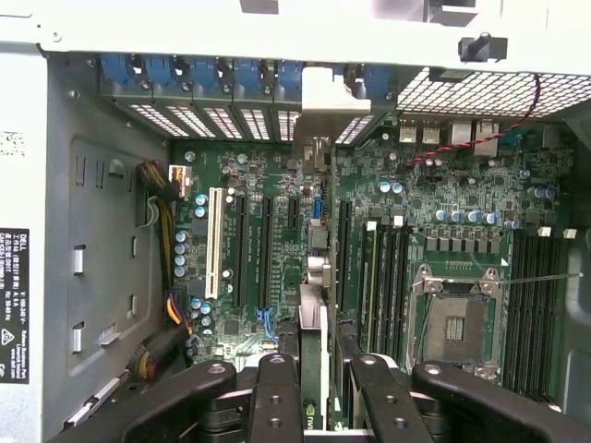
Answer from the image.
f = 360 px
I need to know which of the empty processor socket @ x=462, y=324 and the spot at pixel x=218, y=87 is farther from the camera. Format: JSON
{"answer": "empty processor socket @ x=462, y=324"}
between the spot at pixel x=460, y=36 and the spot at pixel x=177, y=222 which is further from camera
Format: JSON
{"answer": "spot at pixel x=177, y=222"}
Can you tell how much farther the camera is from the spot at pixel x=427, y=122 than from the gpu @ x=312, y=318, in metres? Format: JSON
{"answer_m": 0.133}
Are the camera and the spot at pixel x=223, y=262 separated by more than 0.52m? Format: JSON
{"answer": false}
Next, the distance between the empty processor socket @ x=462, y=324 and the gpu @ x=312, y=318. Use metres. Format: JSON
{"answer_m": 0.209}
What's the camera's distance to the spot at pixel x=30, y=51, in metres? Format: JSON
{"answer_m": 0.143}
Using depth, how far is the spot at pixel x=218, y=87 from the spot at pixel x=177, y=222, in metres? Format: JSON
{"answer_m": 0.142}
